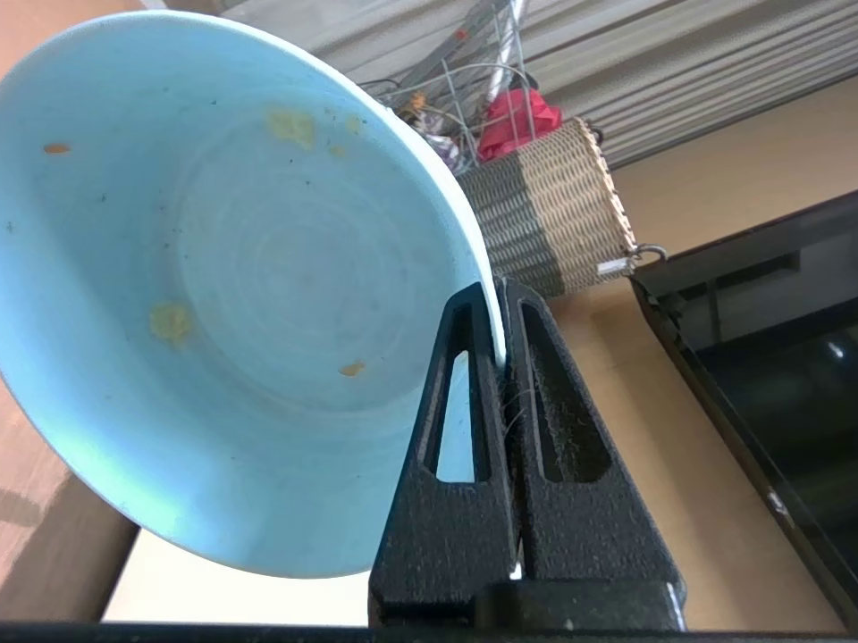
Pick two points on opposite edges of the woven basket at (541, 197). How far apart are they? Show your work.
Physical size ≈ 27.1 cm
Edges: (521, 147), (578, 289)
Apparent size = √((578 - 521)² + (289 - 147)²) = 153 px
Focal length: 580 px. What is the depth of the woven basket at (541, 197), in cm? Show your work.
Depth = focal length × physical size / apparent size = 580 × 27.1 / 153 = 102.7 cm
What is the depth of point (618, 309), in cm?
116.8
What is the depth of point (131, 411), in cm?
16.3
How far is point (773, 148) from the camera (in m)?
1.454
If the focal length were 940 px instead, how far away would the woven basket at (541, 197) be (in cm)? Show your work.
Depth = focal length × physical size / apparent size = 940 × 27.1 / 153 = 166.5 cm
